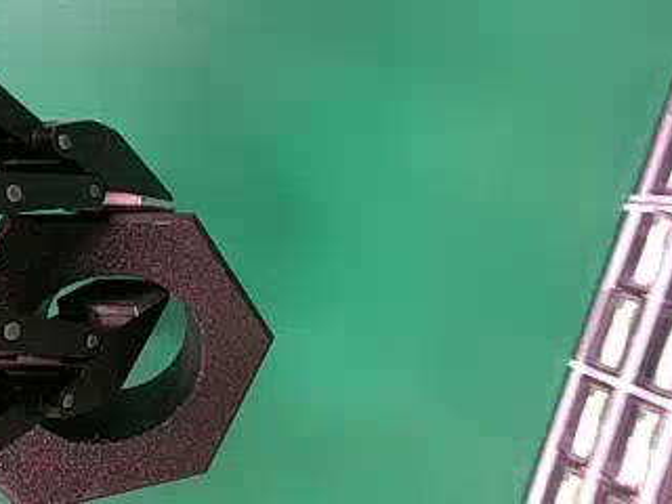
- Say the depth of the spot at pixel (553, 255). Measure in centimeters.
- 38.7 cm
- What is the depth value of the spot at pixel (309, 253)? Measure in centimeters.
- 27.9 cm
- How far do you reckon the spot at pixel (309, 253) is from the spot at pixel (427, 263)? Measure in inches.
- 3.6 in
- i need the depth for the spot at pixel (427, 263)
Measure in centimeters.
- 32.1 cm
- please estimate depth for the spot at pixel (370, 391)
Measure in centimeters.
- 31.5 cm
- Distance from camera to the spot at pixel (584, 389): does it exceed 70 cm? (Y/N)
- N
